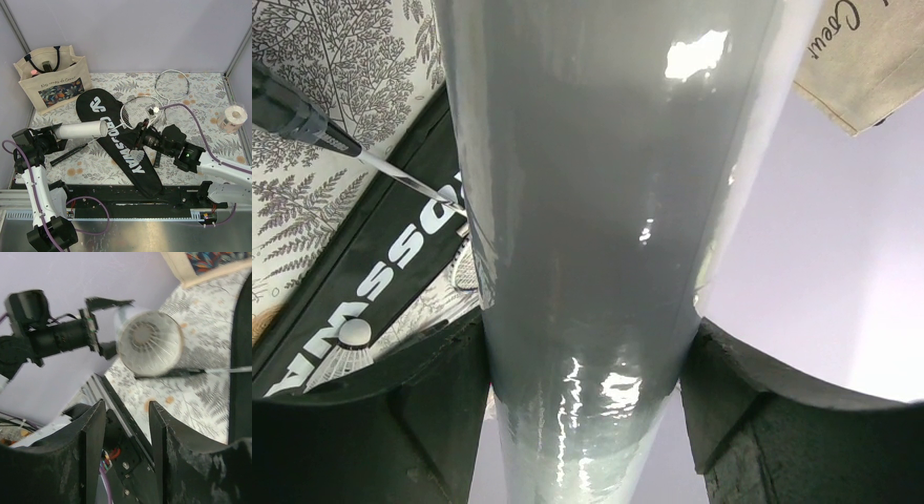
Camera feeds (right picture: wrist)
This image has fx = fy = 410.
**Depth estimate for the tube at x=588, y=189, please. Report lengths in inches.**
Roughly 2.8 inches.

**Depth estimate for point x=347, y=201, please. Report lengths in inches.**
Roughly 11.1 inches.

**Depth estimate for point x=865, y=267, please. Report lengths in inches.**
Roughly 24.3 inches.

